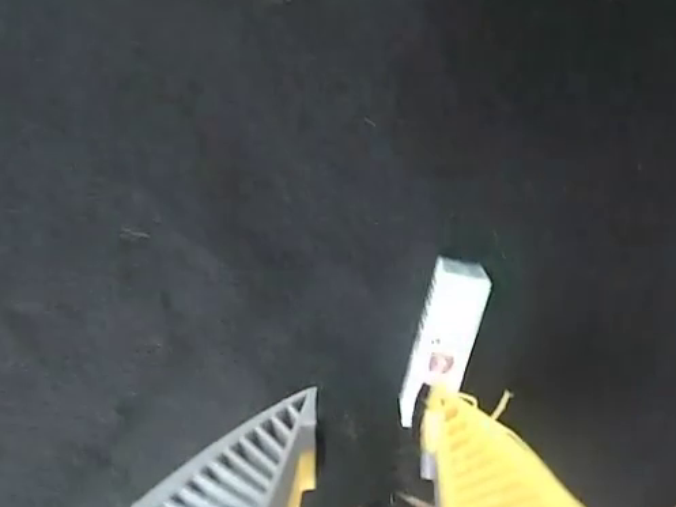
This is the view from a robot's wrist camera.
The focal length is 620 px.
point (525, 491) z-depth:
96 mm
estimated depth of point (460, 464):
110 mm
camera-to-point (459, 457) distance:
112 mm
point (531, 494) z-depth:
95 mm
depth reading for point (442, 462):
112 mm
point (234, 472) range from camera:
101 mm
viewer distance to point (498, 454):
108 mm
